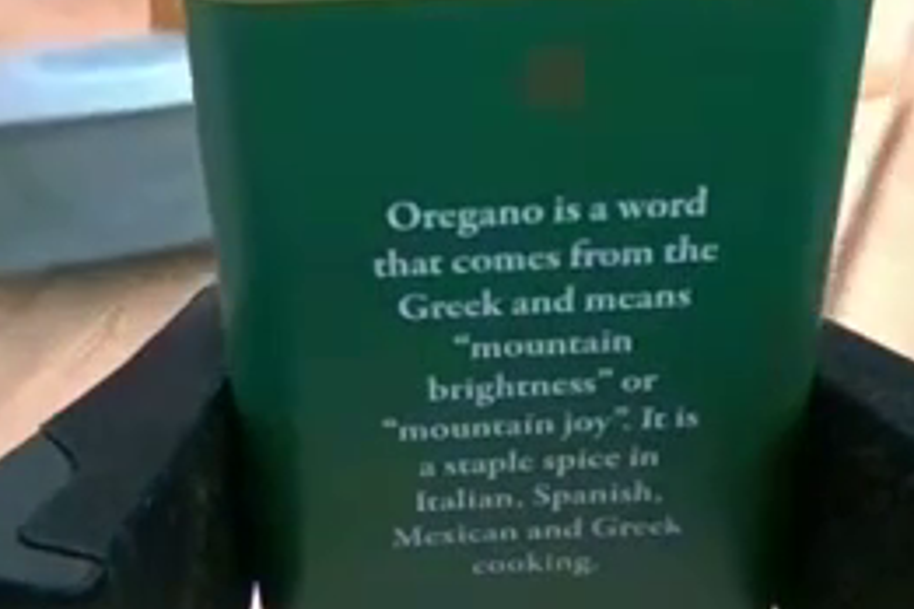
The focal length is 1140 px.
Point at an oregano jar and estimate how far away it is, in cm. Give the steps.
Position in the image: (527, 113)
Edges: (201, 147), (851, 109)
Span in the image = sqrt((851 - 201)^2 + (147 - 109)^2) = 651 px
Actual span ≈ 4.1 cm
Depth = focal length * actual span / span in the image = 1140 * 4.1 / 651 = 7.2 cm
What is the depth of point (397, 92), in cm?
6.9
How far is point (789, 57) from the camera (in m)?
0.068
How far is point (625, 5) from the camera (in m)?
0.066
